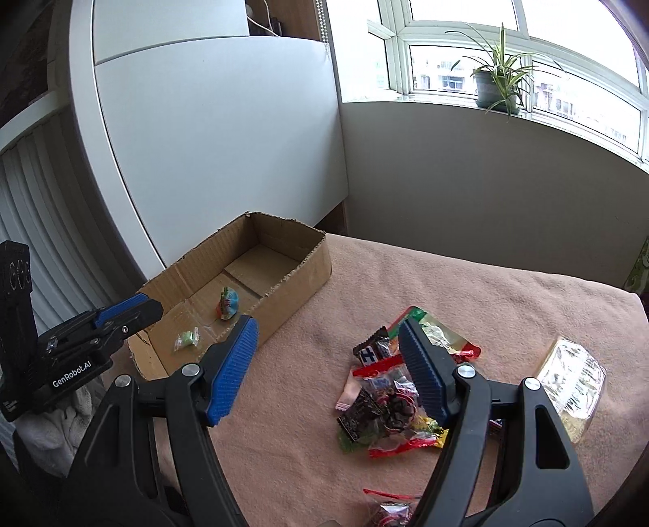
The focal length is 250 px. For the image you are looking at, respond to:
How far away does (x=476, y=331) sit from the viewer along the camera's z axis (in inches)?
8.93

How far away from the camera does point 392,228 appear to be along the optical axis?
821 millimetres

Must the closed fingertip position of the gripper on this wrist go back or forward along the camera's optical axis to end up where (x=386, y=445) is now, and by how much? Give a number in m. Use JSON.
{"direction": "forward", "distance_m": 0.024}

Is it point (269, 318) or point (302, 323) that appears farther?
point (302, 323)

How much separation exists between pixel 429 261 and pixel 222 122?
0.412 meters

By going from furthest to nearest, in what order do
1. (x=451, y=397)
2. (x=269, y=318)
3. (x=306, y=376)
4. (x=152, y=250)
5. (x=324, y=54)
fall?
(x=324, y=54) → (x=152, y=250) → (x=269, y=318) → (x=306, y=376) → (x=451, y=397)

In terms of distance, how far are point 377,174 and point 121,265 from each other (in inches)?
28.51

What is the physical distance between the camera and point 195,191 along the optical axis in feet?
1.218

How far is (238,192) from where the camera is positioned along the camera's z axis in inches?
17.90

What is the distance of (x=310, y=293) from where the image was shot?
0.983 feet

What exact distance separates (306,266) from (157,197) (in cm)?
26.0

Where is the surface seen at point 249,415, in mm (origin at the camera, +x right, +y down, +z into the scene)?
(-74, 154, 198)

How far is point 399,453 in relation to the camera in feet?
0.479

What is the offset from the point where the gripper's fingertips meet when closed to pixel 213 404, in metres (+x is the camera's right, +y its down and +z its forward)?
(-0.036, 0.009, -0.068)

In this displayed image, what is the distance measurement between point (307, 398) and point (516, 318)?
0.249 metres

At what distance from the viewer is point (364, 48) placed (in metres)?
0.668

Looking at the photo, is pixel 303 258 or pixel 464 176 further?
pixel 464 176

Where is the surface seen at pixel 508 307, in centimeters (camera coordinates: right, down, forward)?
(21.9, 6.3, 23.7)

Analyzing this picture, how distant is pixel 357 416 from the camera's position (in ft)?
0.553

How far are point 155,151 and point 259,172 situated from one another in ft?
0.768

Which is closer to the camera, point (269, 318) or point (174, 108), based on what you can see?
point (269, 318)

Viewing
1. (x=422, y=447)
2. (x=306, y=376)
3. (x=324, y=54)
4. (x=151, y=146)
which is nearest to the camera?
(x=422, y=447)

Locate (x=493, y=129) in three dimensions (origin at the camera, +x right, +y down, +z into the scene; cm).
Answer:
(42.7, -32.2, 46.9)

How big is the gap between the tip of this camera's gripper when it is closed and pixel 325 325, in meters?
0.148

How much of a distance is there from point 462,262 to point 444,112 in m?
0.452

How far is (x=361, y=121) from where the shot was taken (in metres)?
0.659

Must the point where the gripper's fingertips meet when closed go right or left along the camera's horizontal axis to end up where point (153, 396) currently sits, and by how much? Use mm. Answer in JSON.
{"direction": "left", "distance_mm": 57}
